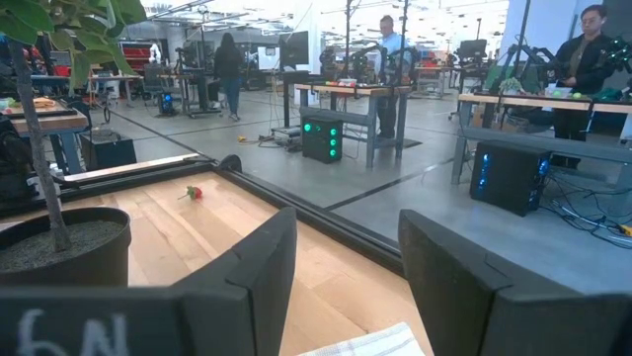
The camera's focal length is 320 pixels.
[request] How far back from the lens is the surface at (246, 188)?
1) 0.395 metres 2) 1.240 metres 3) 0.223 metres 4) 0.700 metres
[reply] 4
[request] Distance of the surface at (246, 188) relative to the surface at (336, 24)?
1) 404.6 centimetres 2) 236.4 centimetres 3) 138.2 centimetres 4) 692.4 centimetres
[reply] 1
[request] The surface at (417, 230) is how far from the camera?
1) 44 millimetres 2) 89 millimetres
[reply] 2
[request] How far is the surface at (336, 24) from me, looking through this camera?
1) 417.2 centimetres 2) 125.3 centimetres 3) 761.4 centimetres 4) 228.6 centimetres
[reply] 1
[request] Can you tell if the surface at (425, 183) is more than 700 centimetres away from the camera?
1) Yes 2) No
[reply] 2
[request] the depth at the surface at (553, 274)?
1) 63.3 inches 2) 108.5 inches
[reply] 1
